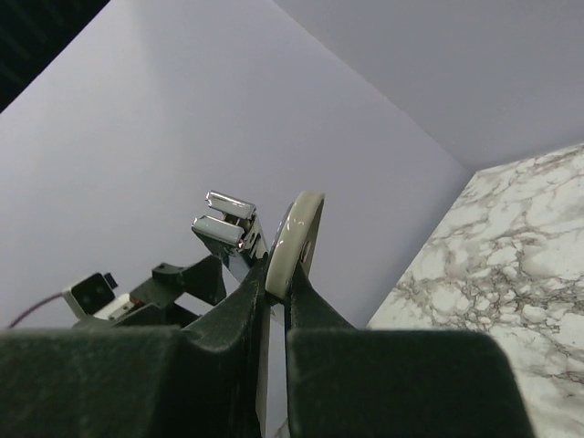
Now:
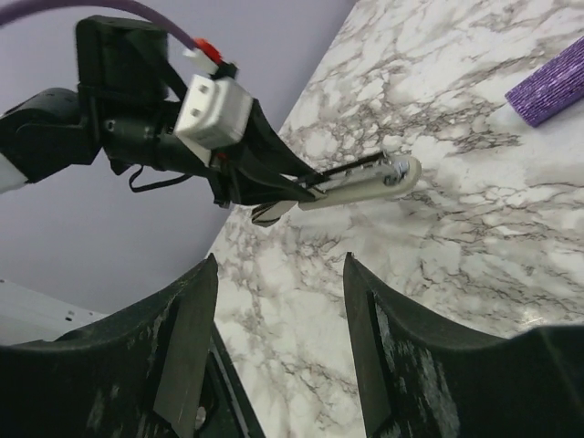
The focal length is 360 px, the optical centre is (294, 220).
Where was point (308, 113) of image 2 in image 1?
[433, 266]
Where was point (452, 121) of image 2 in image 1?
out of view
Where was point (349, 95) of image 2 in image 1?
[478, 257]
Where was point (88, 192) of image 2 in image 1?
hidden
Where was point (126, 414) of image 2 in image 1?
on the gripper
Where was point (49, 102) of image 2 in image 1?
moved
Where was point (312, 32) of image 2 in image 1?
[434, 193]
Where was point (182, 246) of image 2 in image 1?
hidden
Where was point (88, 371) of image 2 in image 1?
on the gripper
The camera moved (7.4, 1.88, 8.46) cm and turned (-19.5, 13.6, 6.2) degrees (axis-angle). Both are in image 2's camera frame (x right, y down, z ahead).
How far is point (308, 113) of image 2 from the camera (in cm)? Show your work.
In image 1: (433, 266)
Lens distortion: small
With the camera's turn undone = (433, 266) rotated by (19.5, -13.6, -6.2) degrees = (340, 132)
Disparity in x = 340 − 308 = 32 px
Pixels from centre = 340 − 294 = 46 px
Depth = (focal length × move right − pixels from centre × move ahead) / disparity = (360 × 7.4 − 46 × 8.46) / 32 = (2664 − 389.16) / 32 = 2274.84 / 32 = 71.1 cm
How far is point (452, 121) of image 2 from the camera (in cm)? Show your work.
In image 1: out of view, so can't triangulate
Estimated depth ≈ 38.5 cm
